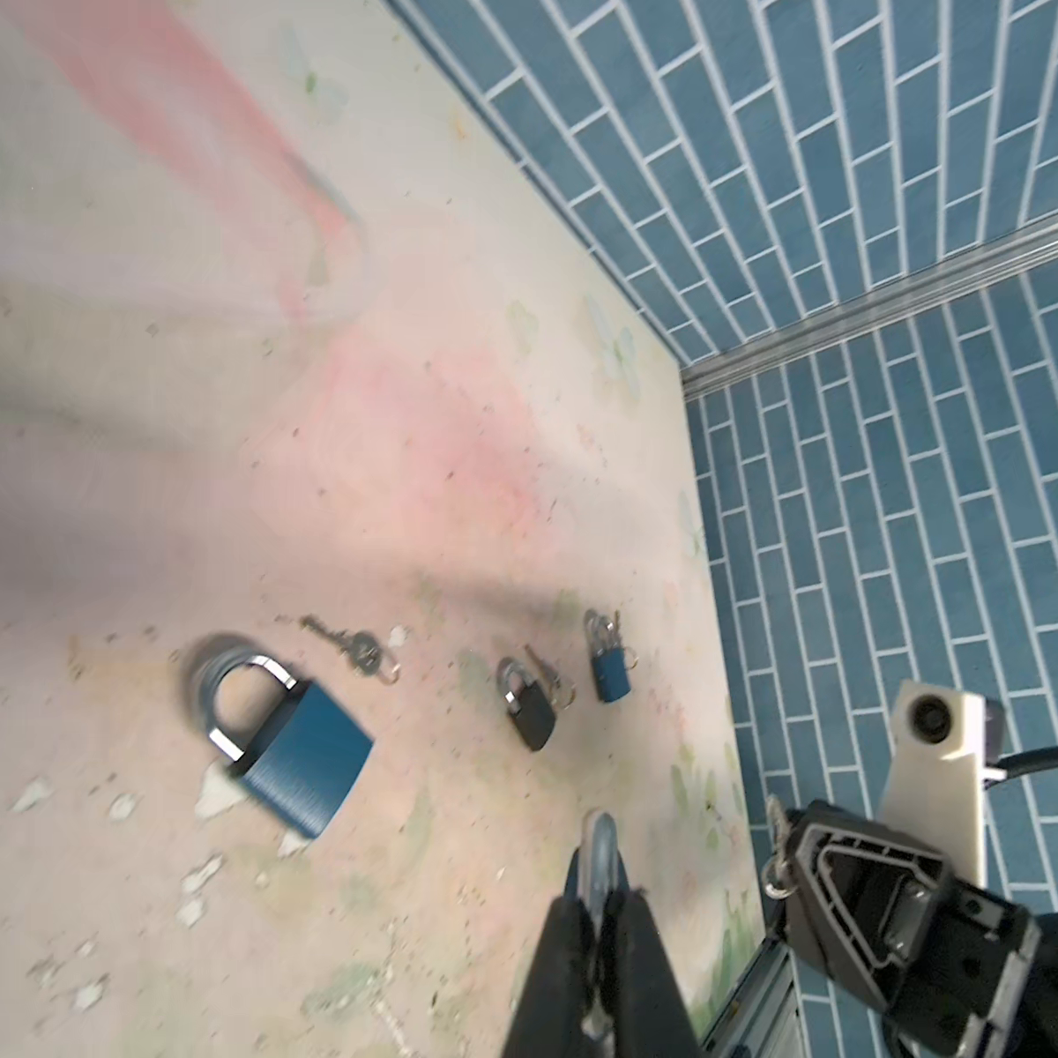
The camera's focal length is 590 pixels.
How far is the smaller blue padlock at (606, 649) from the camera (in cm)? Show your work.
Real size ≈ 6.8 cm
Edges: (601, 614), (615, 700)
Size in the image = √((615 − 601)² + (700 − 614)²) = 87 px
Depth = focal length × real size / size in the image = 590 × 6.8 / 87 = 46.1 cm
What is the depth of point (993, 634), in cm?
68.1
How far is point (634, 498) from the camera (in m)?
0.60
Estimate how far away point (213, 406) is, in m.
0.24
